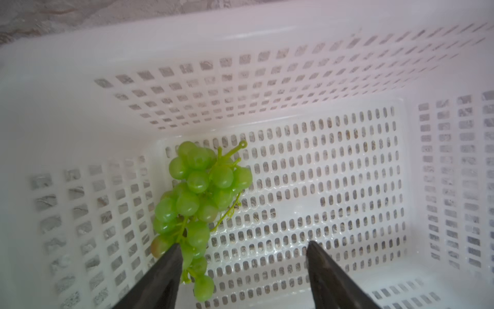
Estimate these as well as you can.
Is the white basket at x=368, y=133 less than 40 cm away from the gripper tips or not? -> yes
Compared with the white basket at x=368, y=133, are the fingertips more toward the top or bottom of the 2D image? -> bottom
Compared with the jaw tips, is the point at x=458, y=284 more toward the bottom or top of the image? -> bottom
